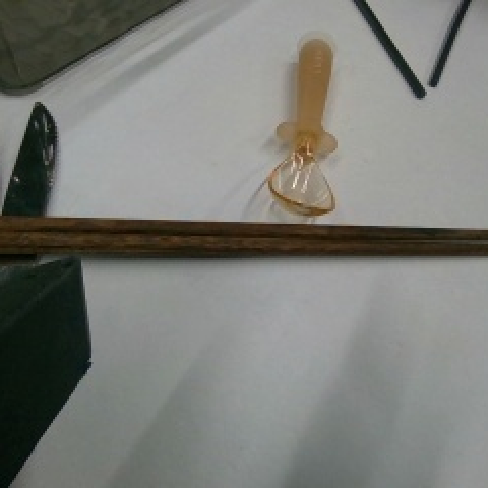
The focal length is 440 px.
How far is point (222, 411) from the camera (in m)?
0.126
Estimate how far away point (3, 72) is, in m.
0.187
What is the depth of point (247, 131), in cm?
20.4
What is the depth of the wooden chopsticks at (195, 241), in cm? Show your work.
True size: about 1.2 cm
Edge pixels: (195, 257), (196, 222)
Size in the image = sqrt((196 - 195)^2 + (257 - 222)^2) = 35 px
Depth = focal length * true size / size in the image = 440 * 1.2 / 35 = 15.1 cm
